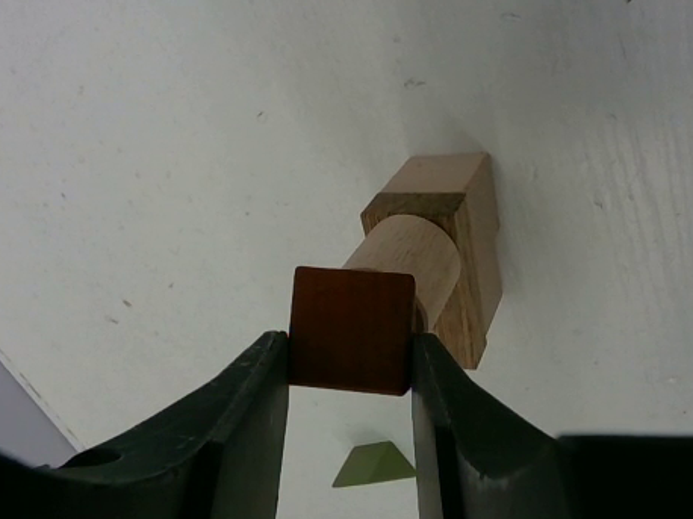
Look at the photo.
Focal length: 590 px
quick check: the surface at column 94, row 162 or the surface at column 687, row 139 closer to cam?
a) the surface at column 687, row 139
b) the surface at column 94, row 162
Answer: a
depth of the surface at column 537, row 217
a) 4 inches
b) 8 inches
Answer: b
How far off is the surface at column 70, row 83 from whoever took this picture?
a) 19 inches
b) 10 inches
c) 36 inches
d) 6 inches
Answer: b
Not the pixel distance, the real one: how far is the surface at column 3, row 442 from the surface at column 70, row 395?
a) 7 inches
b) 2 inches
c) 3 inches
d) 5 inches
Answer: c
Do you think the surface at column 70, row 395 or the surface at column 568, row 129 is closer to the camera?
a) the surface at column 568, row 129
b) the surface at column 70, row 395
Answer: a
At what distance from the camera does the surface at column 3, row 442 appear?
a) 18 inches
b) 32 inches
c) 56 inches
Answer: a
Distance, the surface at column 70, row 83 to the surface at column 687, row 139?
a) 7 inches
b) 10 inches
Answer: b
